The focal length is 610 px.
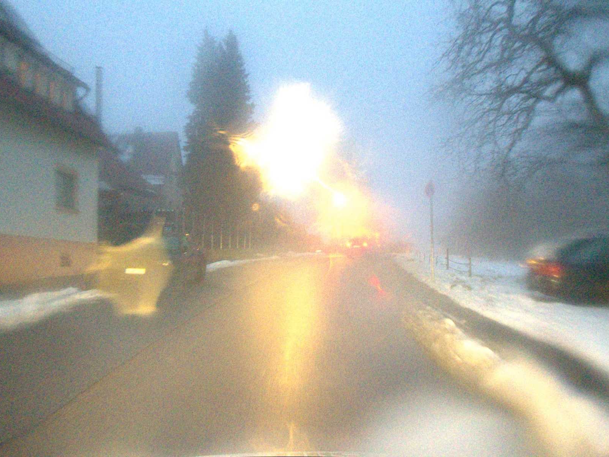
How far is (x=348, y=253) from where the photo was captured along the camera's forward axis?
155ft

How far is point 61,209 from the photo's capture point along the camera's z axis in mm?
18892

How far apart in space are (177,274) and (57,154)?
5950 mm

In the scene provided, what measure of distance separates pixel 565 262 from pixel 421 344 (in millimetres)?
3748

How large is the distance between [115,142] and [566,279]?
16.3 meters

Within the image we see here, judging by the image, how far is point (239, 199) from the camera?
4550cm

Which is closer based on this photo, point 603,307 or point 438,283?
point 603,307

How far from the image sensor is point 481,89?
47.8 feet

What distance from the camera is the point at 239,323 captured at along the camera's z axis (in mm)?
10045

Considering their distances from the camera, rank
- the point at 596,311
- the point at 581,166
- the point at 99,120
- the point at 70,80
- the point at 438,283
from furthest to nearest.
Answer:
the point at 99,120
the point at 70,80
the point at 581,166
the point at 438,283
the point at 596,311

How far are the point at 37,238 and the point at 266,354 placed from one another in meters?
12.3

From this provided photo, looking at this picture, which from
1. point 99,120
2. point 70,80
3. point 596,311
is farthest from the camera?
point 99,120

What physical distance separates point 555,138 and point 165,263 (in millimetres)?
11128

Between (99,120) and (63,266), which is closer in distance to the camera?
(63,266)

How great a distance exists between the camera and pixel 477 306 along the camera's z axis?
1127 cm

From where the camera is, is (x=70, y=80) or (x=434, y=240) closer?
(x=434, y=240)

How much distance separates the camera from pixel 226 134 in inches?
1703

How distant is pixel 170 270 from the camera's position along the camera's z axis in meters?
16.1

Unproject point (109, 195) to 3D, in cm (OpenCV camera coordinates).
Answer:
(-797, -127, 2486)

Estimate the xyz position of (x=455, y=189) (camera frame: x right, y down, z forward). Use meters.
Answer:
(4.13, -1.02, 16.98)

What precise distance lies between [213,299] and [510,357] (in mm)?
8087

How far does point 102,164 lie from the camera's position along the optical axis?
2210 centimetres

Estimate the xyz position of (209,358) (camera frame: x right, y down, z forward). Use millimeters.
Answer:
(-1115, 1449, 7183)
